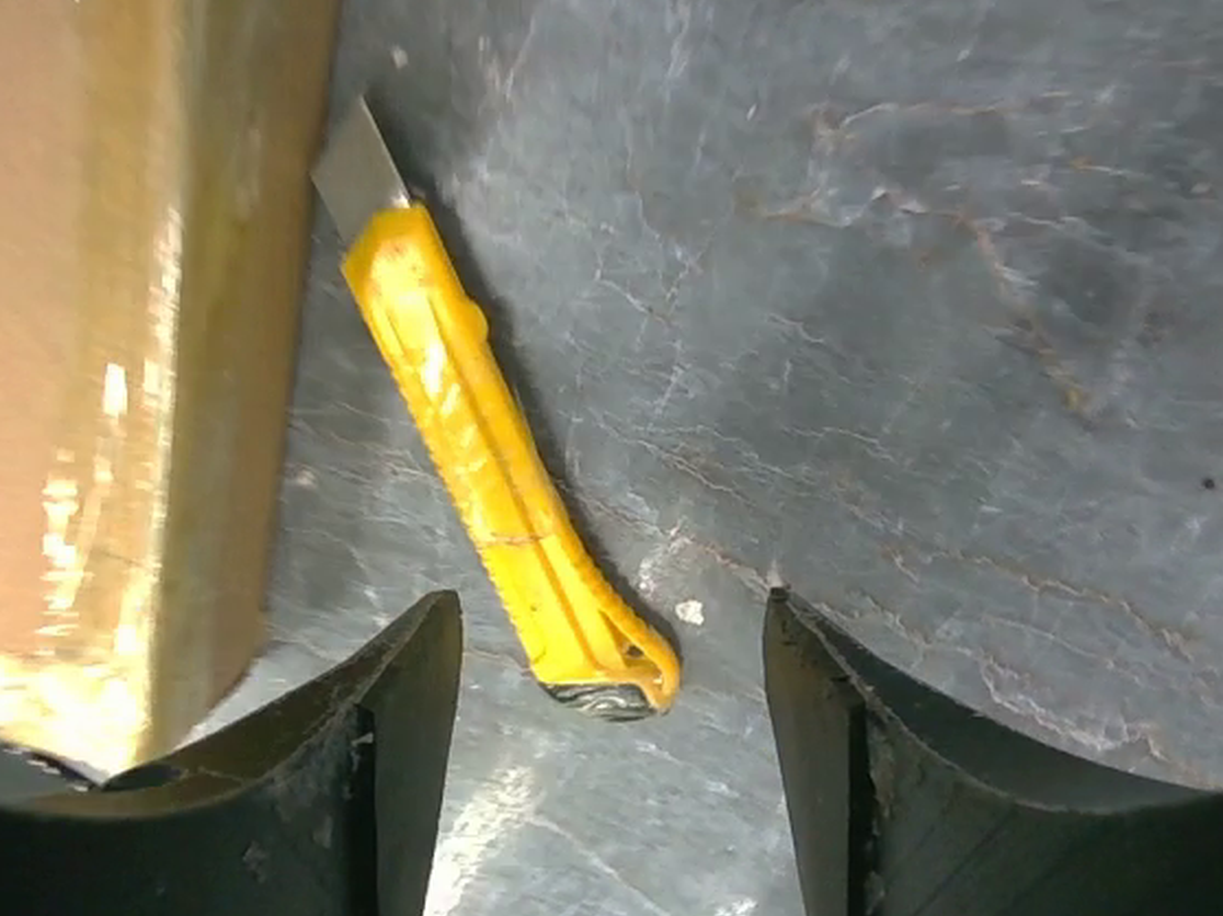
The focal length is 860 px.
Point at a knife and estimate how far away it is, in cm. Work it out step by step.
Location: (487, 465)
Edge pixels: (321, 159), (635, 717)
Span in the image = sqrt((635 - 321)**2 + (717 - 159)**2) = 640 px
Physical span ~ 14.6 cm
Depth = focal length * physical span / span in the image = 860 * 14.6 / 640 = 19.6 cm
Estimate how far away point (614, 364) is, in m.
0.189
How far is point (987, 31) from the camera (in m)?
0.158
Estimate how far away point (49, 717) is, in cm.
17.2
